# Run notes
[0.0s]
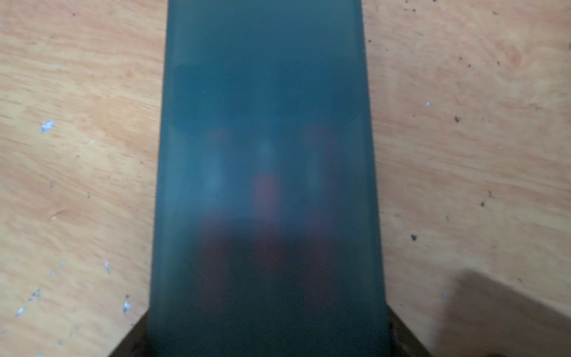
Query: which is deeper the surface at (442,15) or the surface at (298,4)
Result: surface at (442,15)
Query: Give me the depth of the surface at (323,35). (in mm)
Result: 99
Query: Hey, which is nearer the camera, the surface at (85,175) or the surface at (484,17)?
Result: surface at (85,175)
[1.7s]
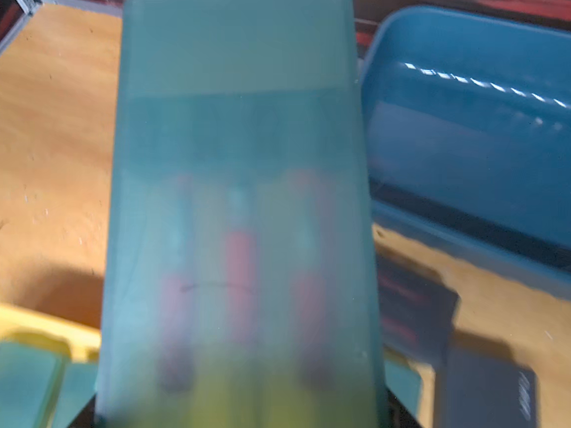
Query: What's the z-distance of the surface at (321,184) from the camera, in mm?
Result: 90
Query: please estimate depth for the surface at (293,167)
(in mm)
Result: 89
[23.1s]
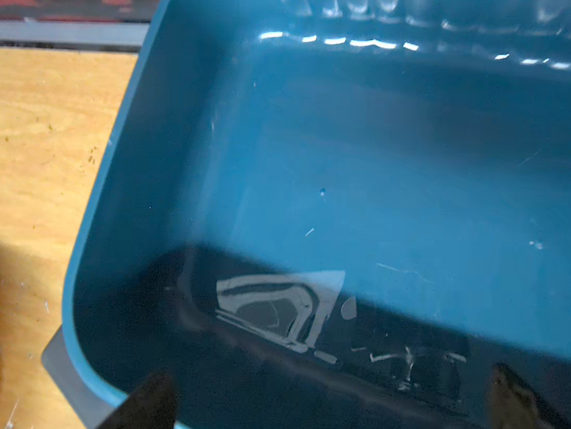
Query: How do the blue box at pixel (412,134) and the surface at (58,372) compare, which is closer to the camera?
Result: blue box at pixel (412,134)
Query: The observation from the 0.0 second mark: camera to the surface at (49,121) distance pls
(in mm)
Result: 109
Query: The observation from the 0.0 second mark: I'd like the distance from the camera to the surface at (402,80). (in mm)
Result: 124
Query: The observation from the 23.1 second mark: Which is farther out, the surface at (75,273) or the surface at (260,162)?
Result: surface at (260,162)
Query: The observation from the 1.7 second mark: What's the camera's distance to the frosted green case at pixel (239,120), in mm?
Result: 90
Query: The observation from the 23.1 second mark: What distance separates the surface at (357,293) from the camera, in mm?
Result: 217
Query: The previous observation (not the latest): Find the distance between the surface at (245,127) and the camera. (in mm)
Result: 90
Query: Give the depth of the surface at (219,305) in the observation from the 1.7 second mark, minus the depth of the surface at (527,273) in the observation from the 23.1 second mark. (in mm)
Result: -110
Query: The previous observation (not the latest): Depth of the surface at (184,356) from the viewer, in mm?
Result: 75
